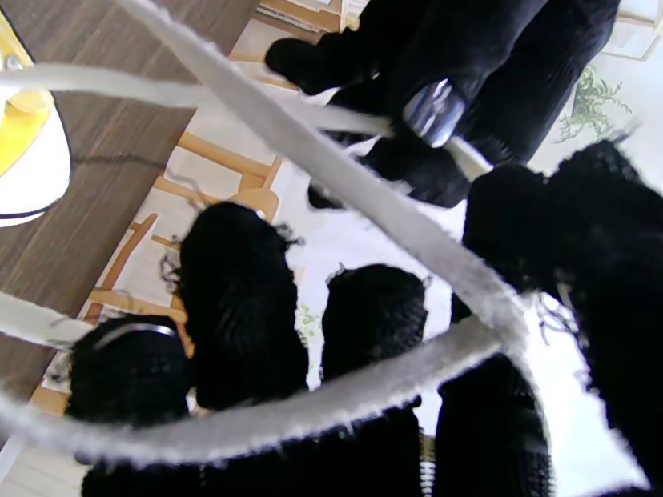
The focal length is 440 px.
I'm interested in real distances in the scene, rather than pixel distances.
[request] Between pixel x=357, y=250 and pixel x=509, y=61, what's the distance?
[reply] approx. 0.263 m
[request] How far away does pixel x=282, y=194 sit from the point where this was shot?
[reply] approx. 0.415 m
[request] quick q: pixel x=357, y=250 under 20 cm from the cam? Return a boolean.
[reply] false
